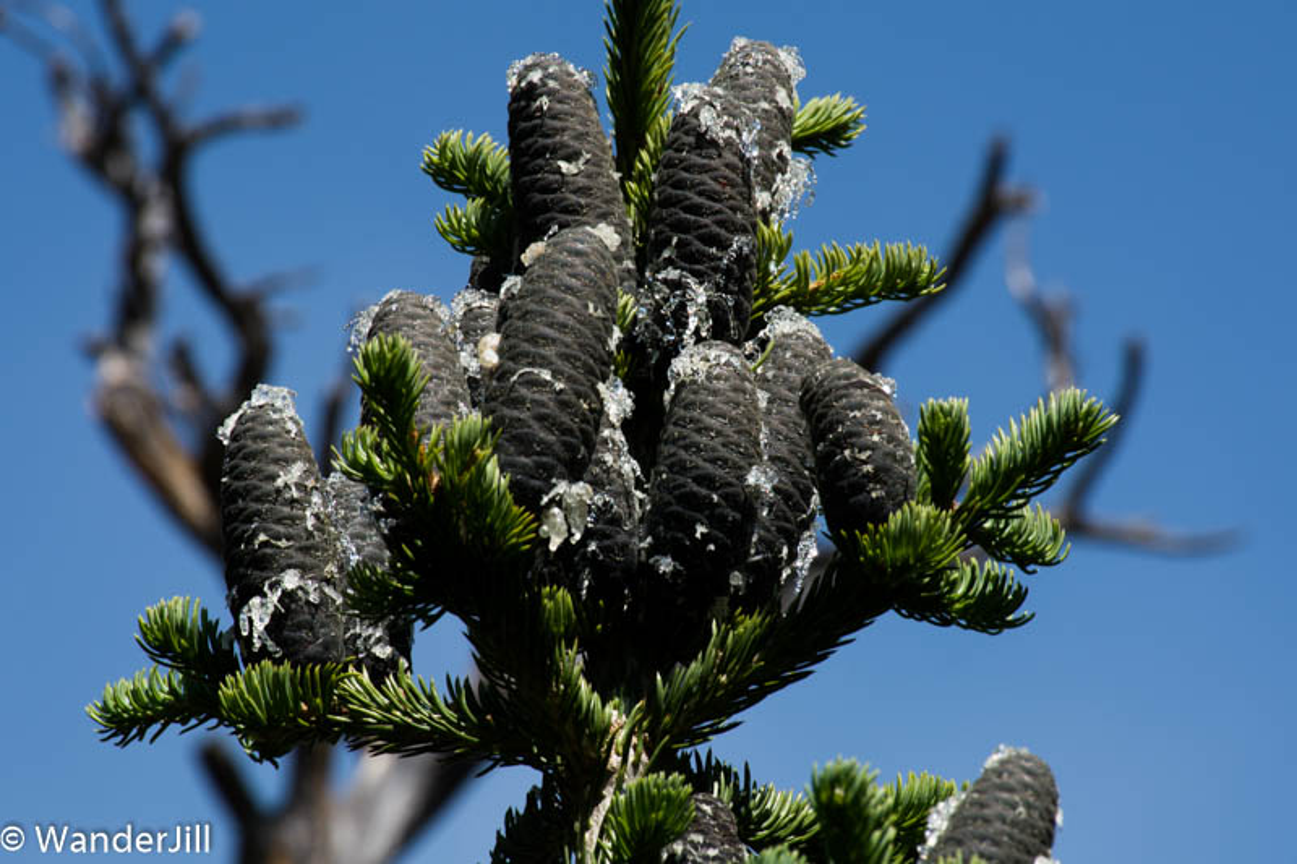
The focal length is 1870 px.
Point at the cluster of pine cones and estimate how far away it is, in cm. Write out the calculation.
Pixel: (582, 428)
Edge pixels: (242, 628), (801, 175)
Span in the image = √((801 - 242)² + (628 - 175)²) = 720 px
True span ≈ 19.9 cm
Depth = focal length × true span / span in the image = 1870 × 19.9 / 720 = 51.7 cm
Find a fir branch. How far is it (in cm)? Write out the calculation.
Pixel: (803, 629)
Edge pixels: (647, 736), (955, 522)
Span in the image = √((955 - 647)² + (736 - 522)²) = 375 px
True span ≈ 10.4 cm
Depth = focal length × true span / span in the image = 1870 × 10.4 / 375 = 51.9 cm
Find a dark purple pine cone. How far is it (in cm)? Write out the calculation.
Pixel: (785, 453)
Edge pixels: (775, 595), (788, 310)
Span in the image = √((788 - 775)² + (595 - 310)²) = 285 px
True span ≈ 7.9 cm
Depth = focal length × true span / span in the image = 1870 × 7.9 / 285 = 51.8 cm
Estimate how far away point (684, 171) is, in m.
0.549
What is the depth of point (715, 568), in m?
0.503
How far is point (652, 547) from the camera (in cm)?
50.3
